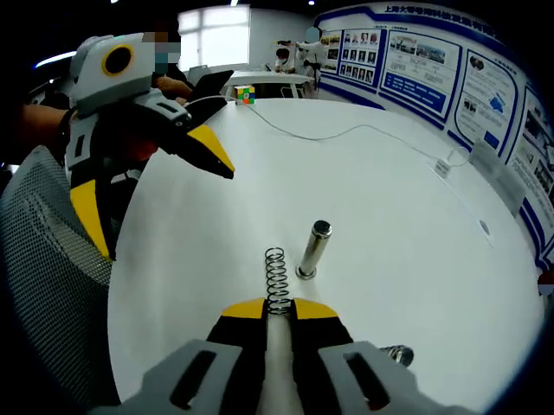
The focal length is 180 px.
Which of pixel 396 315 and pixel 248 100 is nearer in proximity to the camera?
pixel 396 315

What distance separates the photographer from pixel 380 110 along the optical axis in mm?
672

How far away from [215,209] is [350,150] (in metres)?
0.25

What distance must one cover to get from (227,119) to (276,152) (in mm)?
209

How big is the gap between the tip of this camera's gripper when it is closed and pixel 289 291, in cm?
0.6

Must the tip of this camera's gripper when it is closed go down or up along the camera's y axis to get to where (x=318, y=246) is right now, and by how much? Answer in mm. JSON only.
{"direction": "up", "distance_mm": 42}

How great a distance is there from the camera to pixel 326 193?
0.690 feet

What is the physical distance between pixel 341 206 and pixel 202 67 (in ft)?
11.46

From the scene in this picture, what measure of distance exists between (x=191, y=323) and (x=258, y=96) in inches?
114.82

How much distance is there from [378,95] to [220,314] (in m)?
3.05

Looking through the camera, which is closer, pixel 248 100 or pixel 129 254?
pixel 129 254

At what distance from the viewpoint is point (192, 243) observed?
15.3 centimetres

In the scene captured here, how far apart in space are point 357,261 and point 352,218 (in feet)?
0.17

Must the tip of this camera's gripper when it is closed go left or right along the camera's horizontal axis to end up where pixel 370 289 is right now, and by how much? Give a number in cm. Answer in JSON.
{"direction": "right", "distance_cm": 7.2}

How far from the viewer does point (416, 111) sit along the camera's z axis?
1.52 meters

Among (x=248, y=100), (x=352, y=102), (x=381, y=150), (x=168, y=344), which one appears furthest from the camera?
(x=352, y=102)

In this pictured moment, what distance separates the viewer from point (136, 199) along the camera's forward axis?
188 mm

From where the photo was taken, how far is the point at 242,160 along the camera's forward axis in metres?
0.25

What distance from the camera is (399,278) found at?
137mm

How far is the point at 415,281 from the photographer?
0.13 metres

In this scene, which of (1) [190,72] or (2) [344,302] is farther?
(1) [190,72]

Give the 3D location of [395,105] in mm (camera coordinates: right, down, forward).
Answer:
(1584, -1503, 1811)

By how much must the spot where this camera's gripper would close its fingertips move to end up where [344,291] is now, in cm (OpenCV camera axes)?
(4.7, 0.1, 0.6)

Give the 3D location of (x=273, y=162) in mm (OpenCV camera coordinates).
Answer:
(-10, -71, 248)

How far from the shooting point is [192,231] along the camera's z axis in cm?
16.2

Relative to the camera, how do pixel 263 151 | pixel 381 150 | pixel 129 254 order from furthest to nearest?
pixel 381 150 > pixel 263 151 > pixel 129 254

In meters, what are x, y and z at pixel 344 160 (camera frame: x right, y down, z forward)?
(0.102, -0.085, 0.269)
